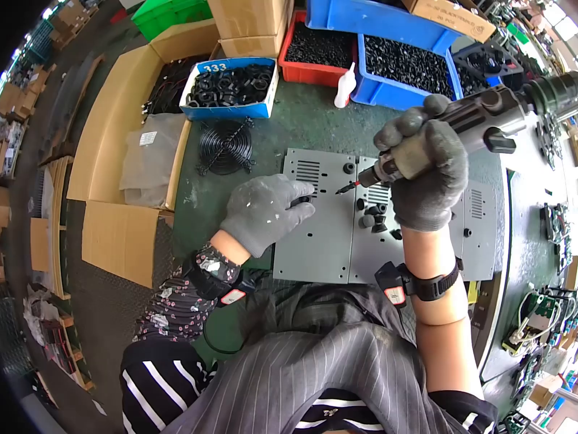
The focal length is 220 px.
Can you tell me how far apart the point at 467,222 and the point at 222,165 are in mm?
462

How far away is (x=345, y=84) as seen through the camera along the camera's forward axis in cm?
30.1

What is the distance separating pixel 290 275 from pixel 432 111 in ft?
0.923

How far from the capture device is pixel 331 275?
325 millimetres

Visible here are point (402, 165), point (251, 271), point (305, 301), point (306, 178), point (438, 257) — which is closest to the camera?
point (402, 165)

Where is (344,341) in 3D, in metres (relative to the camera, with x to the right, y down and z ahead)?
(0.057, 0.133, 0.206)

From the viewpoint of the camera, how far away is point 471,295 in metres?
0.399

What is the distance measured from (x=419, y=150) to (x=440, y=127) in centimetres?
3.3

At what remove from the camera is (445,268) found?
0.205m

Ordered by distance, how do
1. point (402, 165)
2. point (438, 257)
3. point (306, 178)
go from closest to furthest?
point (402, 165) → point (438, 257) → point (306, 178)

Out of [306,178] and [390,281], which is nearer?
[390,281]

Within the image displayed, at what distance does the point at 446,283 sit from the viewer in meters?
0.208

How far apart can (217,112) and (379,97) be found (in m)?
0.279

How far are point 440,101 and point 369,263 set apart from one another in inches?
10.02

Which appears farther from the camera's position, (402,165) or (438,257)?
(438,257)

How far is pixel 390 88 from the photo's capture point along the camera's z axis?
0.949 ft

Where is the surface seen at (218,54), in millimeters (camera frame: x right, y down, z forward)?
(-168, -364, 384)

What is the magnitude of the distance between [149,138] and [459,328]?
0.666m

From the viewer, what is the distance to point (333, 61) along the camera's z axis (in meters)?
0.319

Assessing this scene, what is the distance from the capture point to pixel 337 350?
195 millimetres

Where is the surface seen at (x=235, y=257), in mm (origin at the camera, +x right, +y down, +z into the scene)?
(-66, 49, 266)

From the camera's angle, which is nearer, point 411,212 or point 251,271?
point 411,212

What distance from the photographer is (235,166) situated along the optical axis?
1.140 feet
